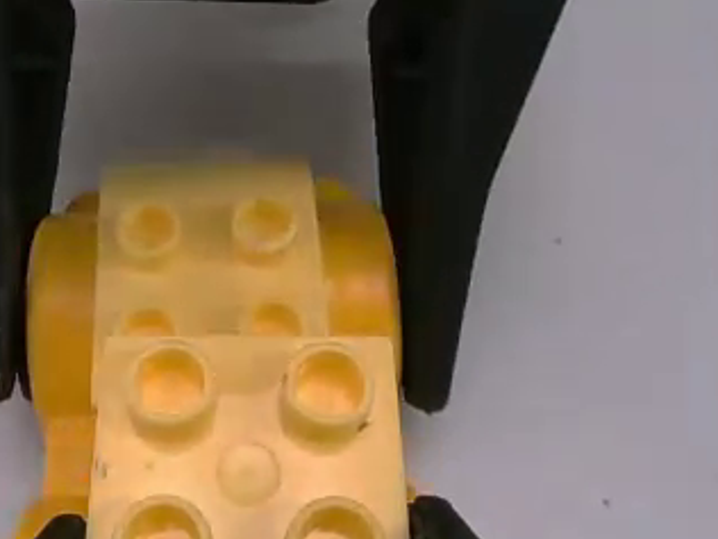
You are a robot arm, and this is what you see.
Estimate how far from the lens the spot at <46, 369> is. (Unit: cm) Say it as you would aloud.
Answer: twelve centimetres
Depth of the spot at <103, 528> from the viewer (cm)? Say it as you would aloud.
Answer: eight centimetres
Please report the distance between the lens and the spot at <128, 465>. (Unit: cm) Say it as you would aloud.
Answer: nine centimetres
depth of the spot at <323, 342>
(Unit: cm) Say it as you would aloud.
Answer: nine centimetres
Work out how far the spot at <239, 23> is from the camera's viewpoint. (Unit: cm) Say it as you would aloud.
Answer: twenty centimetres
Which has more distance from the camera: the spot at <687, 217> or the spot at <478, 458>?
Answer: the spot at <687, 217>
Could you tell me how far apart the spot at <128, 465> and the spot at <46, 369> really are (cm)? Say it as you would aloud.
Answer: four centimetres
